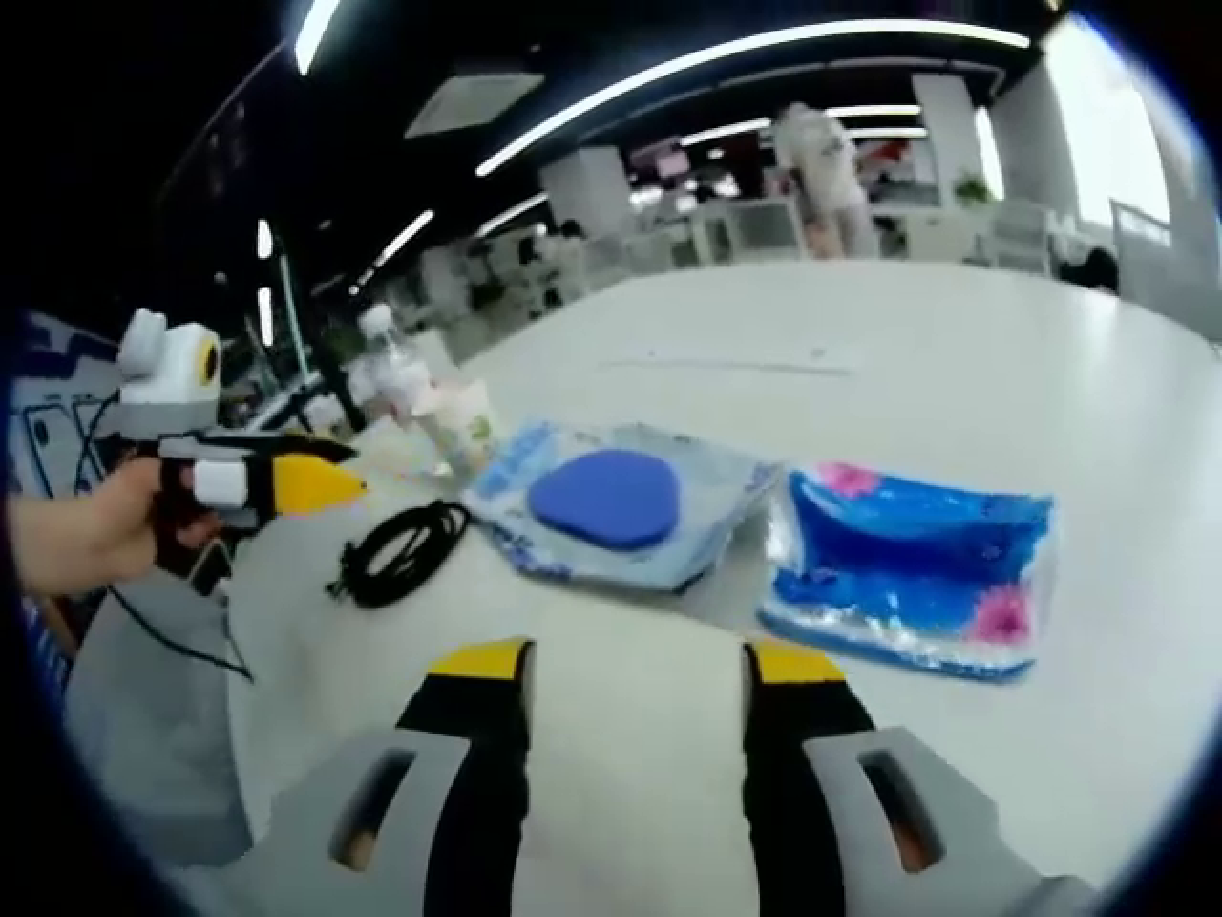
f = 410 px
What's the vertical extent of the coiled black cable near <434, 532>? 1.5 centimetres
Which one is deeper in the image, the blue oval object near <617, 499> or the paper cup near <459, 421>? the paper cup
